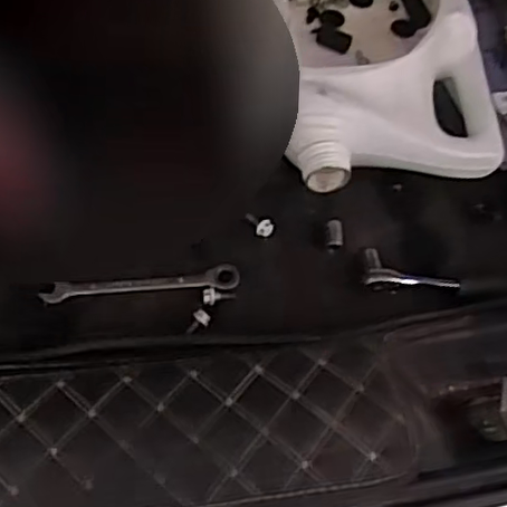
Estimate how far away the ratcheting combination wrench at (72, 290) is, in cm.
61.6
